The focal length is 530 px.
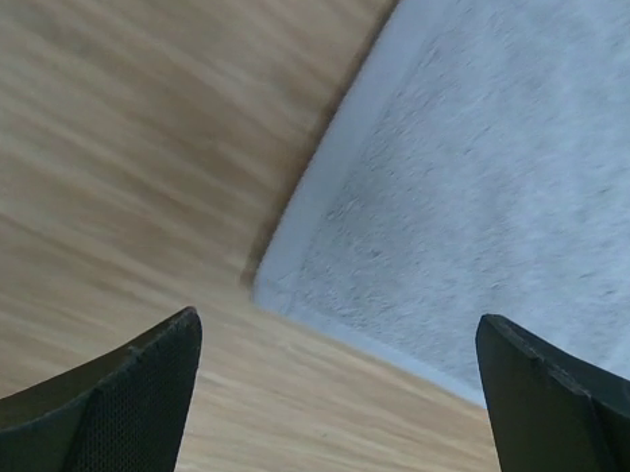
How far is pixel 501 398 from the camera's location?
12.5 cm

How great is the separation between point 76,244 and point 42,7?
0.213 feet

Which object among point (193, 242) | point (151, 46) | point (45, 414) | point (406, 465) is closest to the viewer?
point (45, 414)

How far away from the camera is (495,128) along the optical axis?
187 millimetres

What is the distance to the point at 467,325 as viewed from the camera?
0.214m

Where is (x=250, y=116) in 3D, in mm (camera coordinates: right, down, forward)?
(-19, -36, 165)

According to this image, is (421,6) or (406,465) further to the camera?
(406,465)

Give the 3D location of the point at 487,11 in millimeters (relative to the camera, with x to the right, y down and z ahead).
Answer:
(56, -73, 172)

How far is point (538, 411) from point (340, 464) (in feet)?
0.461

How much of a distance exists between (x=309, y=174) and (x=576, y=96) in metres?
0.104

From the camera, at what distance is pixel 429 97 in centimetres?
17.7

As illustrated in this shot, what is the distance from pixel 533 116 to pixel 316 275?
0.320 ft

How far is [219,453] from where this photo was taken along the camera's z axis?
204 mm

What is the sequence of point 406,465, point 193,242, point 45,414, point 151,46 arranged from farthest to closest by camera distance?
point 406,465 → point 193,242 → point 151,46 → point 45,414

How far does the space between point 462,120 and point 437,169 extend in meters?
0.018

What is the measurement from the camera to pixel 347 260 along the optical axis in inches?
7.46

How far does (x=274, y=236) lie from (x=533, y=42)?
0.364 ft

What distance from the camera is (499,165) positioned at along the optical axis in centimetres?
19.2

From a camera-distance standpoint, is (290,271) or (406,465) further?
(406,465)

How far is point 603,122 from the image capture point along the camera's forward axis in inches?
7.76

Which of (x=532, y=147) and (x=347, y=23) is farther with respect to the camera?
(x=532, y=147)

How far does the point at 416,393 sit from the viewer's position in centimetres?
21.9

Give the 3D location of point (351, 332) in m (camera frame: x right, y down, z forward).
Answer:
(0.014, 0.037, 0.200)
